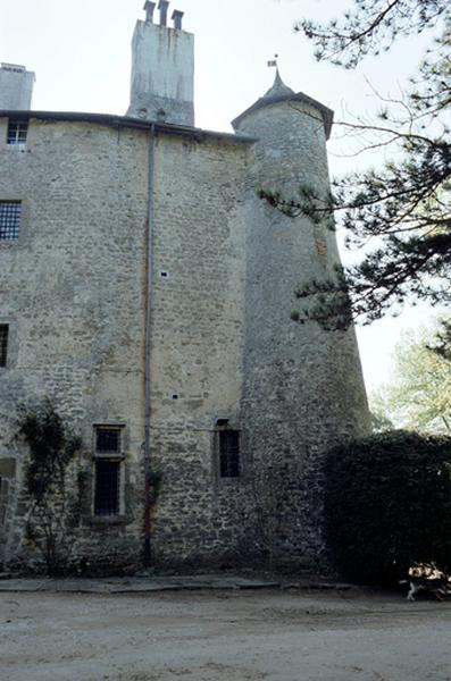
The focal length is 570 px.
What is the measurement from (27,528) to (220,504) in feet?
13.2

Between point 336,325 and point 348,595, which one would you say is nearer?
point 336,325

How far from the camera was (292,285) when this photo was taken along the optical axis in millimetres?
13227

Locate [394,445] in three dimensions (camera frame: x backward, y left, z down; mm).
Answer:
(-10781, -3186, 1978)

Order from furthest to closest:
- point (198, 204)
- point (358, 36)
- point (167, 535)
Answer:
point (198, 204) → point (167, 535) → point (358, 36)

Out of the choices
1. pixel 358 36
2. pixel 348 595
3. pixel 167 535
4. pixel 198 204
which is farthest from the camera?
pixel 198 204

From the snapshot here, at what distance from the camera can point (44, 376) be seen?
1223 centimetres

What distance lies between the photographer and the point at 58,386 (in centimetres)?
1223

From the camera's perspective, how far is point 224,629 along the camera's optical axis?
7.27m

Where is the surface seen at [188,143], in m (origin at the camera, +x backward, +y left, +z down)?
(-14.74, 0.96, -5.07)

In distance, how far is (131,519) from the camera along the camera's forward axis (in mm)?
11914

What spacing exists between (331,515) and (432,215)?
697 cm

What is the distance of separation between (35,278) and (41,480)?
440 cm

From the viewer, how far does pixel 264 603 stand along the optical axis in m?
9.16

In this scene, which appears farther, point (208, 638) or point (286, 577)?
point (286, 577)

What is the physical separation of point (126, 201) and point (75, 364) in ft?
13.8

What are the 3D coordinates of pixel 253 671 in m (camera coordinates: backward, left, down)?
(-5.43, -0.27, 3.14)

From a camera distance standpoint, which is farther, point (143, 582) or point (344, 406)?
point (344, 406)

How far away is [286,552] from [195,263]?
6.89m

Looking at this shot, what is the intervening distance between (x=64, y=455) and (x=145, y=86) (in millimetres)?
10479

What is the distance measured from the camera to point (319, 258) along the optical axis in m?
13.7

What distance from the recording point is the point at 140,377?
12.8 meters

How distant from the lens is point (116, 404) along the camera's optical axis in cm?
1248
